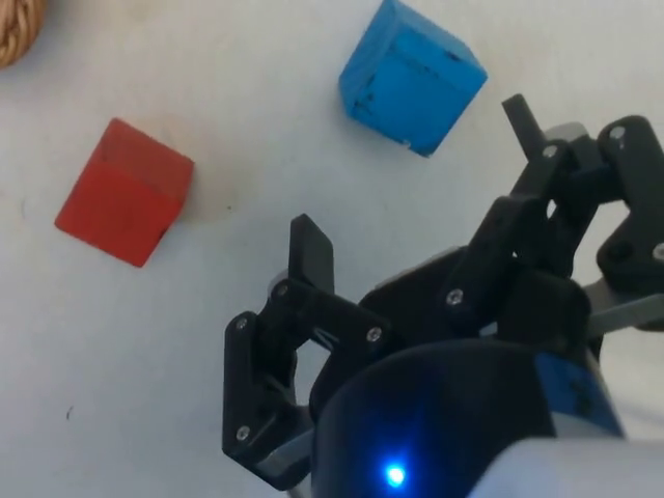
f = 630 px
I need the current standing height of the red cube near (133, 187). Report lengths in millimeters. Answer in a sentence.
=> It's 51 millimetres tall.
